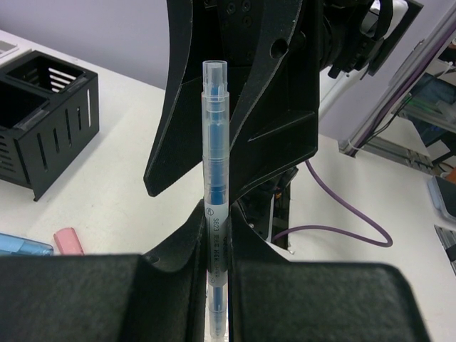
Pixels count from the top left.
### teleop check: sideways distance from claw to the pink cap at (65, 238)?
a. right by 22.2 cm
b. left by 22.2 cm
b.

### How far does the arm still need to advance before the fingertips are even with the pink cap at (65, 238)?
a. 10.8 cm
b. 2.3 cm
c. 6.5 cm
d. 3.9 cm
a.

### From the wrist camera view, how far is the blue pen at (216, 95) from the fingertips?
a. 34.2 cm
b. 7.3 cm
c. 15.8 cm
b.

